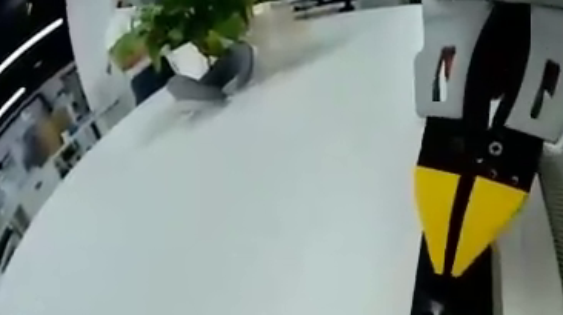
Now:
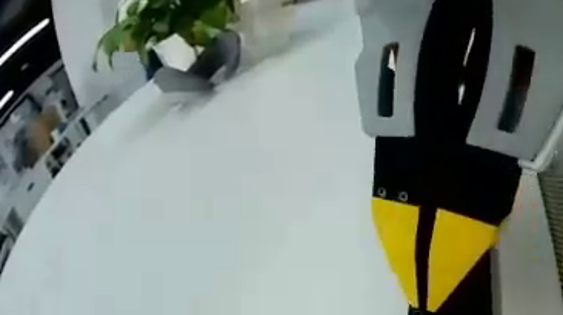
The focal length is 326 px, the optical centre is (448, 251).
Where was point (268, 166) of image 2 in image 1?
[278, 175]
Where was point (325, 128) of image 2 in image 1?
[335, 140]
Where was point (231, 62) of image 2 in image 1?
[244, 73]
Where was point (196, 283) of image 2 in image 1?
[202, 284]
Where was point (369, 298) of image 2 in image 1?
[374, 304]
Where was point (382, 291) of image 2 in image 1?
[386, 296]
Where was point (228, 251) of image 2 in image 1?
[236, 254]
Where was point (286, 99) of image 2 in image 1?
[298, 111]
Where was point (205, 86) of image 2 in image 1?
[217, 96]
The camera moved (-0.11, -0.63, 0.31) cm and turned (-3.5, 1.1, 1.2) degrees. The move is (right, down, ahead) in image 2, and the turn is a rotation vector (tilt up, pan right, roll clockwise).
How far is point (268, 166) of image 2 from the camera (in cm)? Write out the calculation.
Same point in image 1: (278, 175)
Lens distortion: too large to triangulate
Estimated depth ≈ 23.6 cm
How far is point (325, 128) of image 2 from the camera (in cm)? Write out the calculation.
Same point in image 1: (335, 140)
Lens distortion: too large to triangulate
Estimated depth ≈ 26.8 cm
